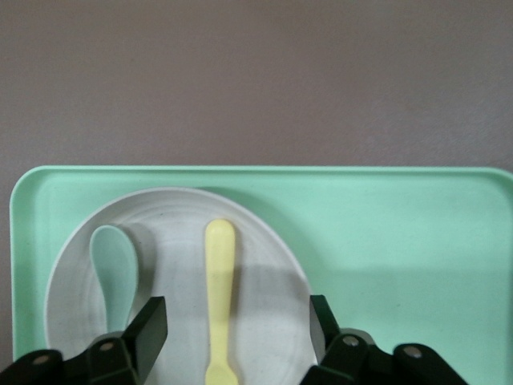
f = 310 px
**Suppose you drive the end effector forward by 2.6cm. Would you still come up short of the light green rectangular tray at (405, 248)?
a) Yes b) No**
a) Yes

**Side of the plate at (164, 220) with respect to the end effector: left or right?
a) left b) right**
a) left

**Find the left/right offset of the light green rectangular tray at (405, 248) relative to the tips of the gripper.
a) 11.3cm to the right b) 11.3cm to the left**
a) 11.3cm to the right

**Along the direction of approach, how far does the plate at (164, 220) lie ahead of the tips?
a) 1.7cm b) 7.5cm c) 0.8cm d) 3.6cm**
b) 7.5cm

